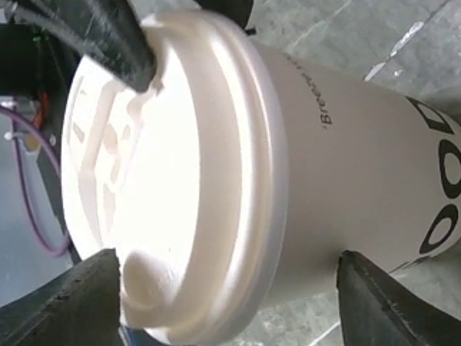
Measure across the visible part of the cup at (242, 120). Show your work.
Actual size: about 7.7 cm
Opposite edges: (198, 12), (313, 292)
Apparent size = sqrt((313 - 198)^2 + (292 - 12)^2) = 303 px
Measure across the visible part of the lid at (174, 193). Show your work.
Actual size: about 8.0 cm
Opposite edges: (174, 15), (174, 342)
Apparent size = 342 - 15 = 327 px
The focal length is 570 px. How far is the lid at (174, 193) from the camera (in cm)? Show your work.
Distance = focal length * actual size / apparent size = 570 * 8.0 / 327 = 13.9 cm
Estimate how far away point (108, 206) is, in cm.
15.6
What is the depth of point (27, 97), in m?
0.500
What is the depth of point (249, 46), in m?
0.129
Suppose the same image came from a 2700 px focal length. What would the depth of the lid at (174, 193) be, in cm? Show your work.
Distance = focal length * actual size / apparent size = 2700 * 8.0 / 327 = 66.1 cm
